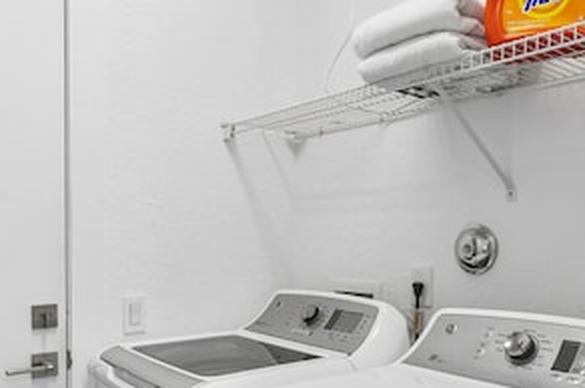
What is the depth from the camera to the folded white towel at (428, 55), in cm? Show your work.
Edge pixels: (359, 73), (482, 40)
Real span across the view: about 30.6 cm
Span in the image = sqrt((482 - 359)^2 + (73 - 40)^2) = 127 px
Focal length: about 600 px
Depth = focal length * real span / span in the image = 600 * 30.6 / 127 = 144.6 cm
